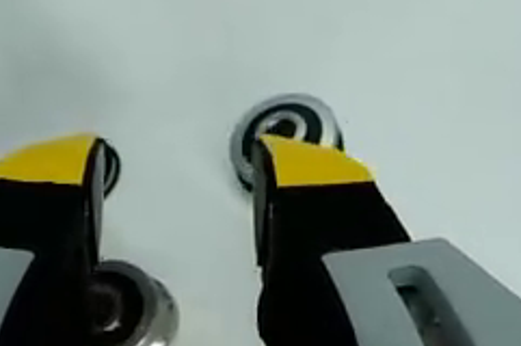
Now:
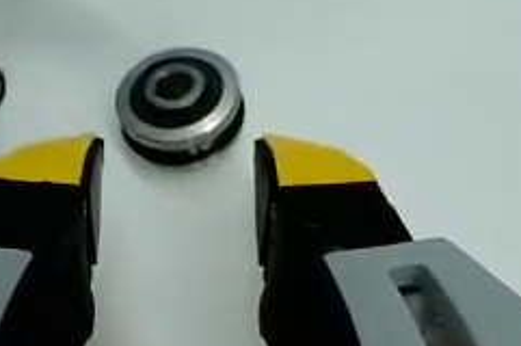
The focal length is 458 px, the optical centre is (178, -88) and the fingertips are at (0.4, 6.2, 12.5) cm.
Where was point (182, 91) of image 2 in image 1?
[290, 133]
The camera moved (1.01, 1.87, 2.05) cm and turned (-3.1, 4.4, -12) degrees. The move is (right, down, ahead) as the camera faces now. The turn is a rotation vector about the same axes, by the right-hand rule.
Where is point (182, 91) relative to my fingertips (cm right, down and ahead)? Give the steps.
Same point in image 1: (290, 133)
Lens distortion: too large to triangulate
Depth ≈ 14.2 cm
Right of the camera ≈ 0.1 cm
Down from the camera ≈ 5.9 cm
Offset = (right, down, depth) - fingertips = (0.1, 5.9, 14.2) - (0.4, 6.2, 12.5) = (-0.3, -0.3, 1.7) cm
If I closed now, would that point be between the fingertips? no
